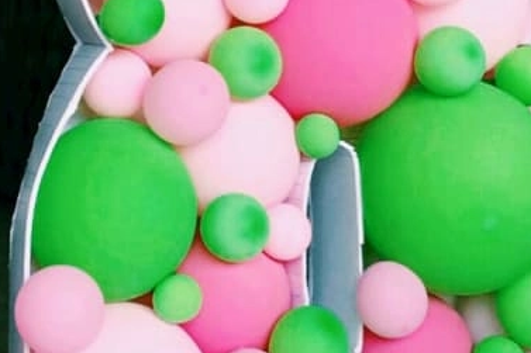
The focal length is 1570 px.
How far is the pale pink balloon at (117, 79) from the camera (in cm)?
166.7
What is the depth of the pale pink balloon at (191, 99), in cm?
162.1
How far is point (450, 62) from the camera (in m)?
1.741
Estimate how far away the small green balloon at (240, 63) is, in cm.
167.0
